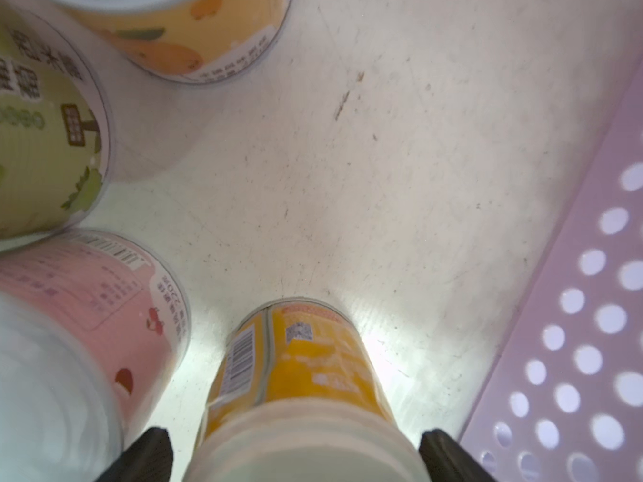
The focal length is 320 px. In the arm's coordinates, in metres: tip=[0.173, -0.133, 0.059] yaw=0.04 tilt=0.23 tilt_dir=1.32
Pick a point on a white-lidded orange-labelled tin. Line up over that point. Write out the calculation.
White-lidded orange-labelled tin: at (306, 478)
Where the gripper would land: (292, 447)
Offset right in the picture ≈ 0.002 m
Offset up in the picture ≈ 0.014 m, after correcting for the viewing angle (in raw pixels, the point is below the landing spot)
Picture right, in the arm's axes = (cos(yaw), sin(yaw)) = (cos(0.04), sin(0.04)) = (0.999, 0.040)
Picture up, in the arm's axes = (-sin(yaw), cos(yaw)) = (-0.040, 0.999)
Move = offset right × picture right + offset up × picture up = 0.002 × (0.999, 0.040) + 0.014 × (-0.040, 0.999) = (0.001, 0.014) m
Target = tip + move = (0.173, -0.133) + (0.001, 0.014) = (0.174, -0.119) m
Length of the move = √(0.001² + 0.014²) = 0.014 m
Lined up already (within 0.02 m)? 0.014 < 0.02, so yes
